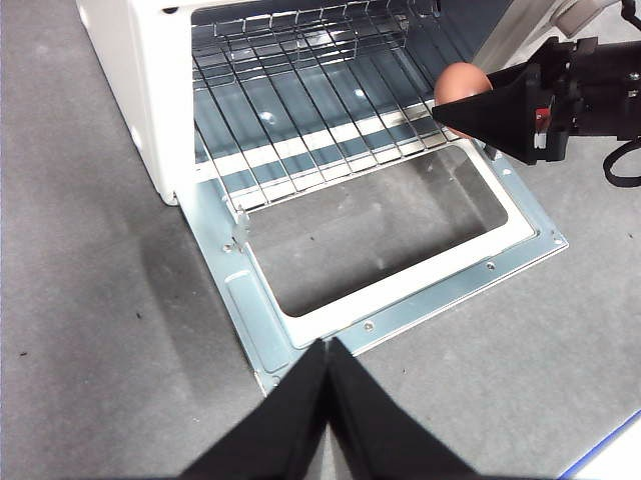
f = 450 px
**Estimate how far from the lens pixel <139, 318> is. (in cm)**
33.0 cm

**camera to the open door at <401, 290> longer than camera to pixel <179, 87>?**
yes

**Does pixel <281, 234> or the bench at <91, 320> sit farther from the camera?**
pixel <281, 234>

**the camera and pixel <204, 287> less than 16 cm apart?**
no

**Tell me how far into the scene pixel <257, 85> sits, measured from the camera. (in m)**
0.423 m

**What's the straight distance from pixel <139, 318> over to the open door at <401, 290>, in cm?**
19.3 cm

